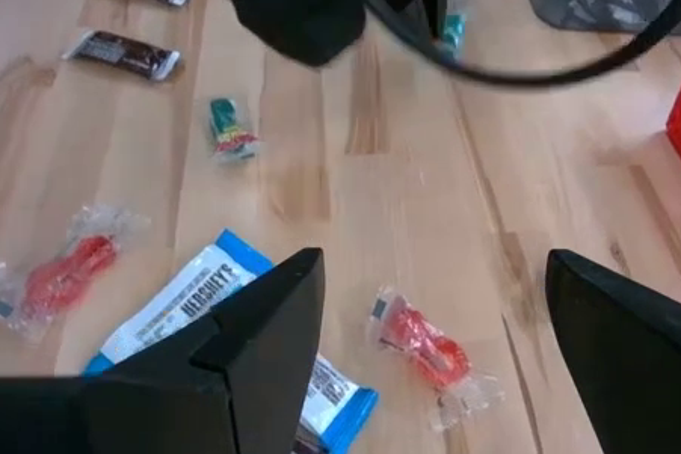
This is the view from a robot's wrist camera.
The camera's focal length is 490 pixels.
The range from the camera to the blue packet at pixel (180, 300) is 23.9 cm.
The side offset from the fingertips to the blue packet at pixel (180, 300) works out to 12.0 cm to the left.
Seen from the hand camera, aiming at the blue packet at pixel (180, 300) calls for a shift down.
